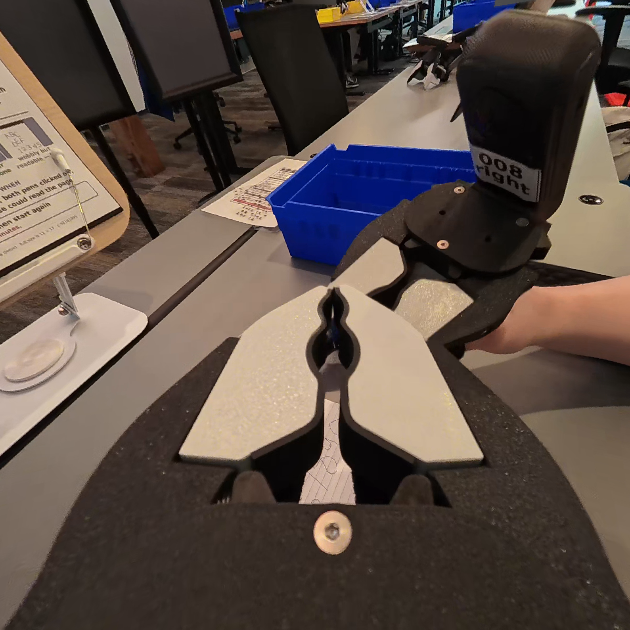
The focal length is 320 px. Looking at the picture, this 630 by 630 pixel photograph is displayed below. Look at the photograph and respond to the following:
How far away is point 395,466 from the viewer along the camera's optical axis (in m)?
0.07

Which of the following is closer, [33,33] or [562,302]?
[562,302]

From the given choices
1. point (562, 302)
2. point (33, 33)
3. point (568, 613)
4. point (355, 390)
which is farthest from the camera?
point (33, 33)

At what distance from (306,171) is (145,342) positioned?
0.34m

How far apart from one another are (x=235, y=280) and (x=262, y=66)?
923mm

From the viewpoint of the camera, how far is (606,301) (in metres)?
0.24

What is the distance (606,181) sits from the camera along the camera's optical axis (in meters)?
0.53

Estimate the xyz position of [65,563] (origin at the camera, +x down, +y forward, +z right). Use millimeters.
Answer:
(38, 52, -37)

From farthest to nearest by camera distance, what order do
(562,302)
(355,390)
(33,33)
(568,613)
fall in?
(33,33)
(562,302)
(355,390)
(568,613)

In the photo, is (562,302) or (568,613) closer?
(568,613)

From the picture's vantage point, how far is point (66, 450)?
336 mm

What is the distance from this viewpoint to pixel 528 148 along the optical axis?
0.413ft

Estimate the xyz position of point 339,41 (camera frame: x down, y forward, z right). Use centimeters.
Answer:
(-321.5, 367.3, 31.7)

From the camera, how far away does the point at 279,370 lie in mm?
86

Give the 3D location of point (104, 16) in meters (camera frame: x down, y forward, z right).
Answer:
(-3.256, 3.593, -2.268)

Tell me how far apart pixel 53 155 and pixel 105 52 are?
80.0cm

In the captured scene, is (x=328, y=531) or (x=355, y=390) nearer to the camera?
(x=328, y=531)

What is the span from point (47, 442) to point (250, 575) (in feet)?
1.33

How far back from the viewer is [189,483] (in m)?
0.06

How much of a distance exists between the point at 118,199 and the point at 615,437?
544 mm

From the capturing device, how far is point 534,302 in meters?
0.23

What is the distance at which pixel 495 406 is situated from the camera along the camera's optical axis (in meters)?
0.07

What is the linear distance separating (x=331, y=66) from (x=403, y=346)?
157.0 cm
